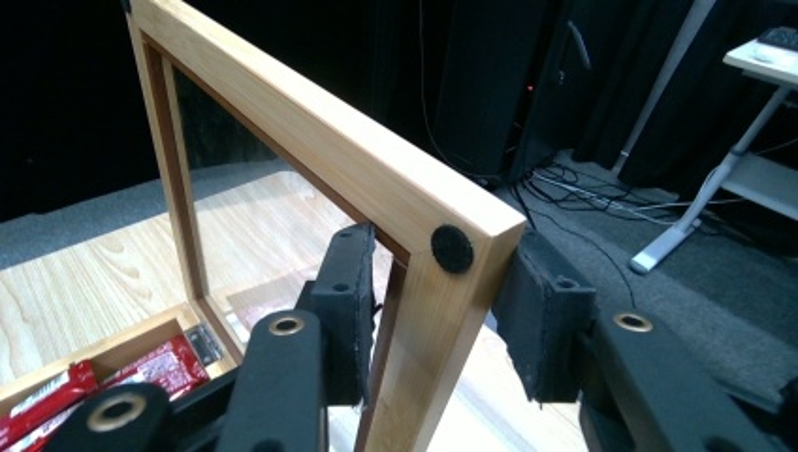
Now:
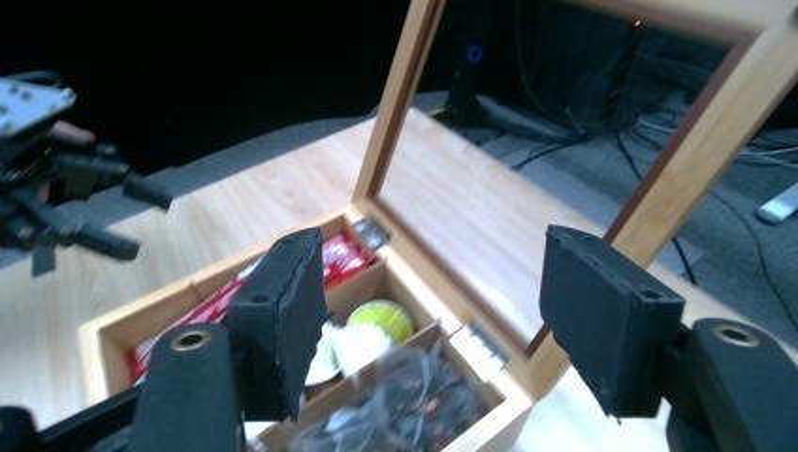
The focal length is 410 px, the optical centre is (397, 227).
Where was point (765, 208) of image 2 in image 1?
[636, 259]
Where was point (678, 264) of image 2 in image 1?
hidden
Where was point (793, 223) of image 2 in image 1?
[657, 273]
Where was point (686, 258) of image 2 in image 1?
hidden
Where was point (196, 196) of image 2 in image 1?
[7, 276]
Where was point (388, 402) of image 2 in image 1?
out of view
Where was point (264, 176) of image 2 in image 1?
[107, 249]
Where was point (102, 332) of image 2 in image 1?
out of view
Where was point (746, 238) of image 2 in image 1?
[622, 287]
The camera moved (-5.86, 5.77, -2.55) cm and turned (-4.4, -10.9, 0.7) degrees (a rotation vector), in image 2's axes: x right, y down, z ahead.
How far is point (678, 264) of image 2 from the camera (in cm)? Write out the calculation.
Same point in image 1: hidden, so can't triangulate
Depth by eye ≈ 120.0 cm
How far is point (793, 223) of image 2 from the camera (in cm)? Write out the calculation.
Same point in image 1: (657, 273)
Lens distortion: small
Without the rotation = (657, 273) rotated by (4.4, 10.9, -0.7) degrees = (781, 242)
Parallax in y = 242 - 223 = 19 px
Pixels from centre = 242 - 227 = 15 px
Depth = (focal length * move down - pixels from centre * move ahead) / parallax = (410 * 5.77 - 15 * (-2.55)) / 19 = (2365.7 - (-38.25)) / 19 = 2403.95 / 19 = 126.5 cm
